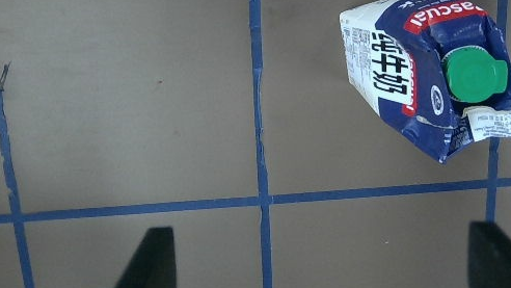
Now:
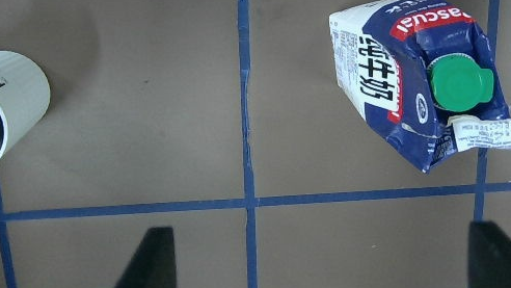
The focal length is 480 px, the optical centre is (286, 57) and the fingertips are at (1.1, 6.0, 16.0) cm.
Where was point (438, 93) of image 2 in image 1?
[453, 85]
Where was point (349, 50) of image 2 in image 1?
[361, 46]
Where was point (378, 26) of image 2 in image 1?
[391, 21]
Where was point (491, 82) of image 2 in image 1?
[505, 73]
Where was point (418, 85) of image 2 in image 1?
[432, 78]
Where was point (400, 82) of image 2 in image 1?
[414, 76]
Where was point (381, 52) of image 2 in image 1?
[394, 47]
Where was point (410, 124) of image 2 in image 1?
[426, 116]
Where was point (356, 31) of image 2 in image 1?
[369, 28]
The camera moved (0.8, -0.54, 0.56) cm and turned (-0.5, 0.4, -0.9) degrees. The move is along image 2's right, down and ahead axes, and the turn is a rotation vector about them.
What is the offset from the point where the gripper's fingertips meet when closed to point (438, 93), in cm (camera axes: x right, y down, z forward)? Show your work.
Match in image 1: (453, 85)
Lens distortion: small
Without the rotation = (453, 85) rotated by (0.5, -0.4, 0.9) degrees = (449, 83)
Disparity in x = 449 - 438 = 11 px
Pixels from centre = 449 - 286 = 163 px
Depth = (focal length * move right - pixels from centre * move ahead) / disparity = (480 * 0.8 - 163 * 0.56) / 11 = (384 - 91.28) / 11 = 292.72 / 11 = 26.6 cm
Right of the camera = (x - centre x) * depth / focal length = (438 - 286) * 26.6 / 480 = 8.4 cm
Down from the camera = (y - centre y) * depth / focal length = (93 - 57) * 26.6 / 480 = 2.0 cm
Offset = (right, down, depth) - fingertips = (8.4, 2.0, 26.6) - (1.1, 6.0, 16.0) = (7.3, -4.0, 10.6) cm
Between the fingers? no
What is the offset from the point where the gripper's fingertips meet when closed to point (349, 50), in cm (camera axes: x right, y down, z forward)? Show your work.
Match in image 1: (361, 46)
Lens distortion: small
Without the rotation = (361, 46) rotated by (0.5, -0.4, 0.9) degrees = (358, 43)
Disparity in x = 358 - 349 = 9 px, too small to triangulate
Depth by eye ≈ 38.0 cm
Right of the camera = (x - centre x) * depth / focal length = (349 - 286) * 38.0 / 480 = 5.0 cm
Down from the camera = (y - centre y) * depth / focal length = (50 - 57) * 38.0 / 480 = -0.6 cm
Offset = (right, down, depth) - fingertips = (5.0, -0.6, 38.0) - (1.1, 6.0, 16.0) = (3.9, -6.6, 22.0) cm
Between the fingers? no
